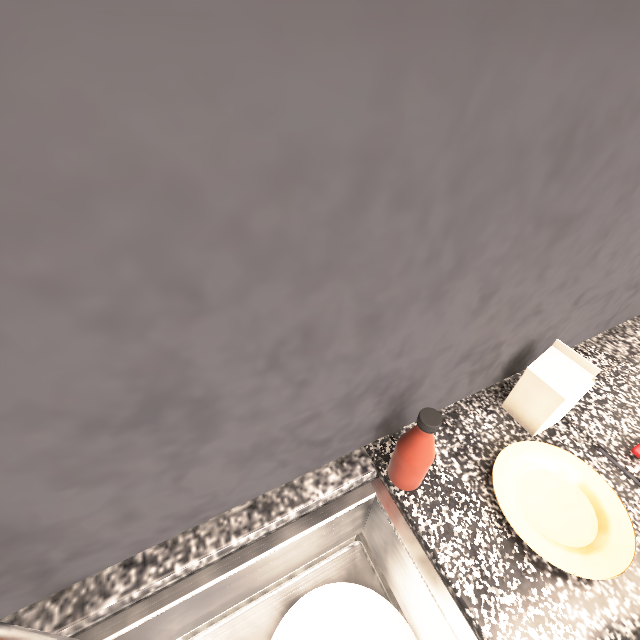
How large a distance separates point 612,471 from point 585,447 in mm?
44

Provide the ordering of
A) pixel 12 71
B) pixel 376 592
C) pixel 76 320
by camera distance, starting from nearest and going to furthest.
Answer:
1. pixel 12 71
2. pixel 76 320
3. pixel 376 592

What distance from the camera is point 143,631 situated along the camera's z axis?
40.0 cm

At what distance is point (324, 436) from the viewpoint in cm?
43.0

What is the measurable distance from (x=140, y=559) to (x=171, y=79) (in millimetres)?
515

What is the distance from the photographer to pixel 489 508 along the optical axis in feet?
1.560

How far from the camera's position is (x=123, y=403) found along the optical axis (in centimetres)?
24.6

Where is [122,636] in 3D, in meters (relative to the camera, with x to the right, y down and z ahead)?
(-0.226, 0.362, 0.378)

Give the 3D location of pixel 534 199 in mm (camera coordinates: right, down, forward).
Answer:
(206, -115, 317)

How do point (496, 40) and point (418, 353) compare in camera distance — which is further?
point (418, 353)

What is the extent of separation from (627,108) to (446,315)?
240 millimetres

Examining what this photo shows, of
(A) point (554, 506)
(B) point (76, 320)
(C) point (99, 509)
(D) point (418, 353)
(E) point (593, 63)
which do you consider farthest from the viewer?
(A) point (554, 506)

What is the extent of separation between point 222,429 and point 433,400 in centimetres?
34.2

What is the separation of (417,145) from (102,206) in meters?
0.192

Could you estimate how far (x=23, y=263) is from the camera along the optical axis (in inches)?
6.41

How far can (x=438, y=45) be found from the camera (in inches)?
7.38

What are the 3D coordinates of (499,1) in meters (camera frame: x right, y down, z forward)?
(0.102, -0.180, 0.188)

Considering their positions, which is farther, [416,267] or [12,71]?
[416,267]

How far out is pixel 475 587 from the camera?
1.337 ft

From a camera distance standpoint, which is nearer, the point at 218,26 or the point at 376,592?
the point at 218,26

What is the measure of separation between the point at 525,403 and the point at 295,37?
599 mm

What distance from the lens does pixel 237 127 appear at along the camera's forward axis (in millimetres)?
168

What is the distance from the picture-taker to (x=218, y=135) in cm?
16.6
